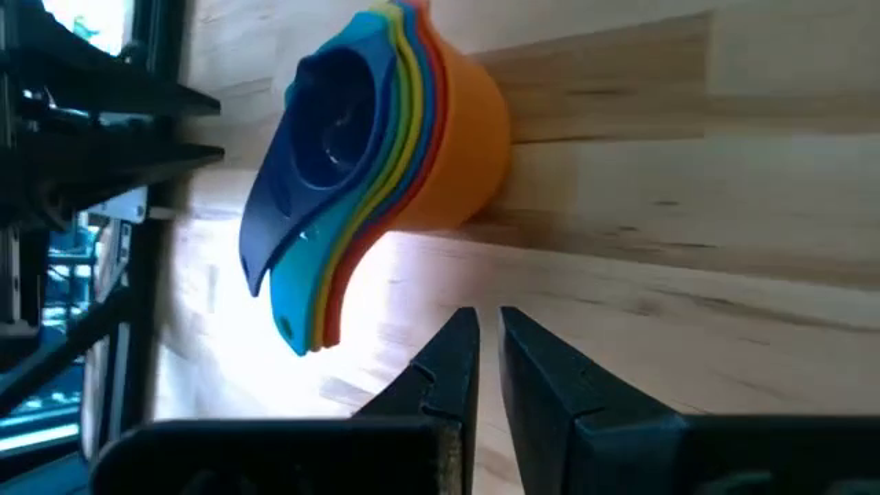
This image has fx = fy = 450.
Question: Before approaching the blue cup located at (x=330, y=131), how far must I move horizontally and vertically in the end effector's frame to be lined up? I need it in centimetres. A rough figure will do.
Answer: Left 6 cm, up 4 cm

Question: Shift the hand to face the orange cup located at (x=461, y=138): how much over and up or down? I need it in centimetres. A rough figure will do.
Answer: Left 1 cm, up 4 cm

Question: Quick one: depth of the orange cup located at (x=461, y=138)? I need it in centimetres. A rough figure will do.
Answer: 16 cm

